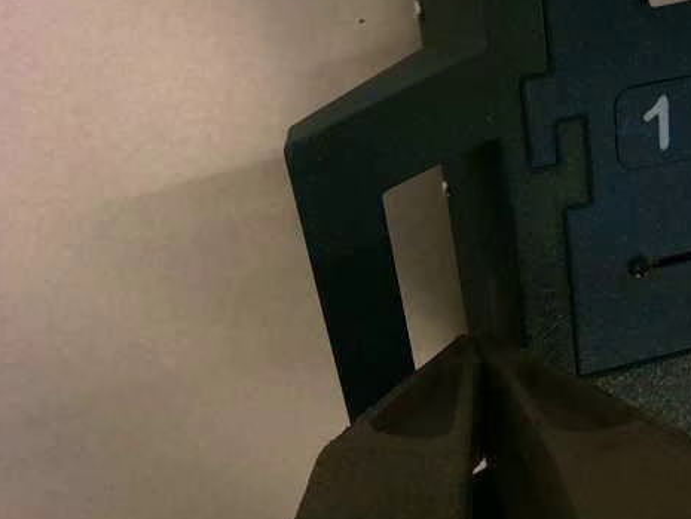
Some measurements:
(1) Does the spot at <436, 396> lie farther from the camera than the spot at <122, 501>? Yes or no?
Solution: no
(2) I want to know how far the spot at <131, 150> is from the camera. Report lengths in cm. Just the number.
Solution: 19.2
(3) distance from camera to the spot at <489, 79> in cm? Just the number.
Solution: 10.6
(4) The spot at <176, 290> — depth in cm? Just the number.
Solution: 20.7
